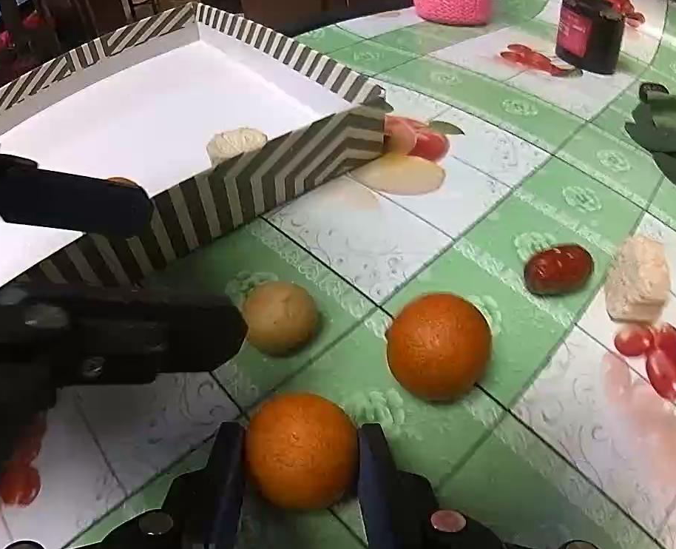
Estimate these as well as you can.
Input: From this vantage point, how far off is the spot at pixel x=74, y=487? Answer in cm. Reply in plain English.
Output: Close to 12 centimetres.
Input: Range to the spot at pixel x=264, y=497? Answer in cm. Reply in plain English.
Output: Looks like 11 centimetres.
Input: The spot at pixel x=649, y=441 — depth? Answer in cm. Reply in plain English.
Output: 12 centimetres.
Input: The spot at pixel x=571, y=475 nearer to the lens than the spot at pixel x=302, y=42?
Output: Yep
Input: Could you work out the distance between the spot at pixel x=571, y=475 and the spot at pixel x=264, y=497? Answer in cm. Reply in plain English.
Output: Roughly 9 centimetres.
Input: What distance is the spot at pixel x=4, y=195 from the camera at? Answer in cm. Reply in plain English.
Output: Close to 11 centimetres.
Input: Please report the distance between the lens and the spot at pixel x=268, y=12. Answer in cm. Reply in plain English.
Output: 144 centimetres from the camera.
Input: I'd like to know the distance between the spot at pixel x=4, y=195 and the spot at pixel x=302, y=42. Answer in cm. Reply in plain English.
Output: roughly 30 centimetres
